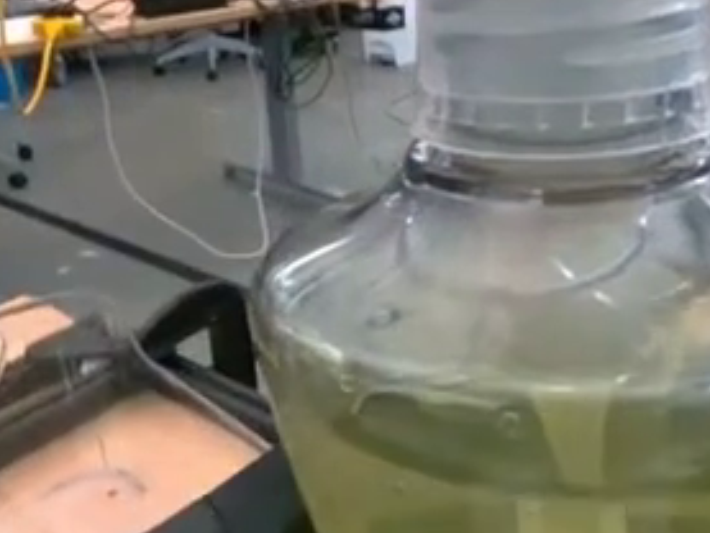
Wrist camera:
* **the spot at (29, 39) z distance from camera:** 204 cm.
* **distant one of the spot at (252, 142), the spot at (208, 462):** The spot at (252, 142).
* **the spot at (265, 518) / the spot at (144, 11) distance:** 244 cm.
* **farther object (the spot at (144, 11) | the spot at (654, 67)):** The spot at (144, 11).
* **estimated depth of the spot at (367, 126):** 384 cm.
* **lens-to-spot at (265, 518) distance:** 7 cm.
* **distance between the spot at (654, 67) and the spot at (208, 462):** 46 cm.
